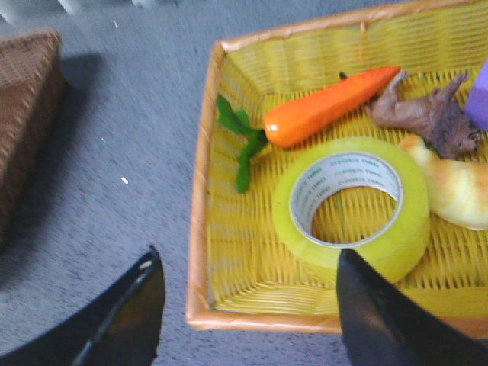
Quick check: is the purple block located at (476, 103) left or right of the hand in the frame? right
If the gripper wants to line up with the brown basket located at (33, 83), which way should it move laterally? left
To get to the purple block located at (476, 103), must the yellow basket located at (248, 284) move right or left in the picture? right
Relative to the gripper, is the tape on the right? yes
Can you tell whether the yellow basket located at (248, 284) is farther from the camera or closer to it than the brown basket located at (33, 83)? closer
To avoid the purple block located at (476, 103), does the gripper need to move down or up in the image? down
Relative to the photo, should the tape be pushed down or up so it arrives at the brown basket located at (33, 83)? up
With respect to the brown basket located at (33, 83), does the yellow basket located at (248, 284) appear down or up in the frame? down
